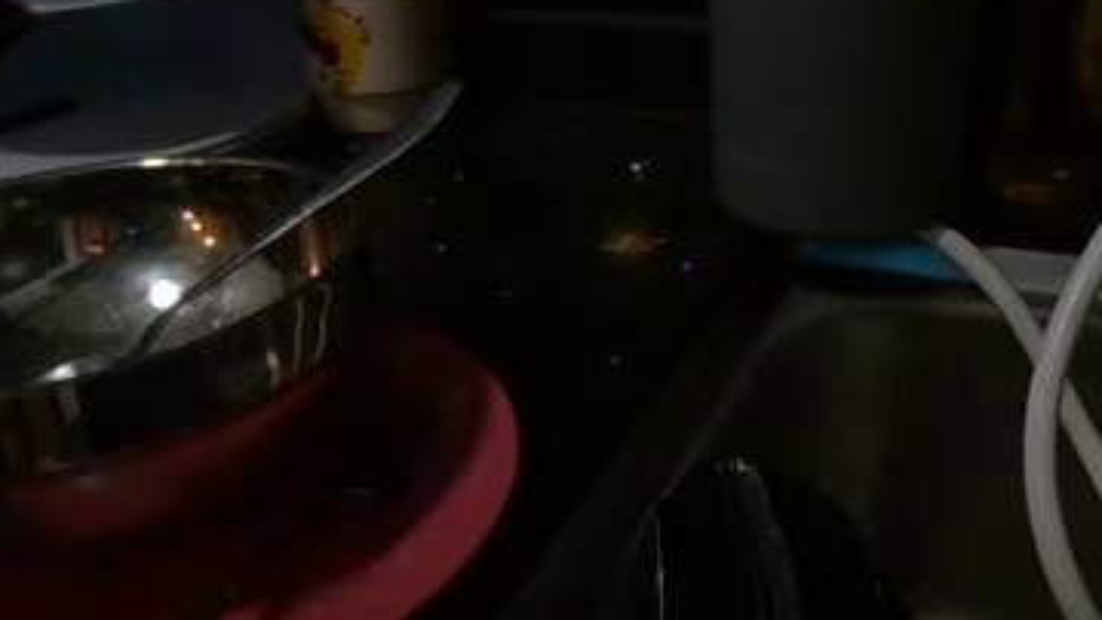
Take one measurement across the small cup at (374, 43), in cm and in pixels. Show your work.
Real size ≈ 7.3 cm
Edges: (307, 46), (445, 41)
Size in the image = √((445 - 307)² + (46 - 41)²) = 138 px
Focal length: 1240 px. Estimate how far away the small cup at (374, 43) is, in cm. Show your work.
Depth = focal length · real size / size in the image = 1240 · 7.3 / 138 = 65.6 cm
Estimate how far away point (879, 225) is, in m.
0.527
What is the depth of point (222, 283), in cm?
36.6
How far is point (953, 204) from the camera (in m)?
0.543
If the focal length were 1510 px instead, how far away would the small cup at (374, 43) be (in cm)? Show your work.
Depth = focal length · real size / size in the image = 1510 · 7.3 / 138 = 79.9 cm
